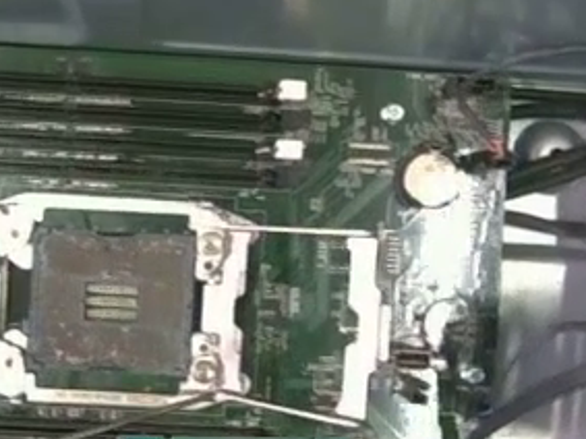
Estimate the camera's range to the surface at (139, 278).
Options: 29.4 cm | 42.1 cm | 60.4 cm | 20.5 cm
29.4 cm
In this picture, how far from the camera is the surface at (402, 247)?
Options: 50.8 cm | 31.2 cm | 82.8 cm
31.2 cm
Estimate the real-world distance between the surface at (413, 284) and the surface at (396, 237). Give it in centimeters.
1.9 cm.
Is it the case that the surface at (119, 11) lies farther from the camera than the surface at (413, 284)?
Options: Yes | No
No
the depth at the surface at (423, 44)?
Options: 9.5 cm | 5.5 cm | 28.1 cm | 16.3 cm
28.1 cm
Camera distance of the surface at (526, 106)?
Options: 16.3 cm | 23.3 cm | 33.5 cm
33.5 cm
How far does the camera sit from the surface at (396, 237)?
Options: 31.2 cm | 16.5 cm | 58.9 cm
31.2 cm
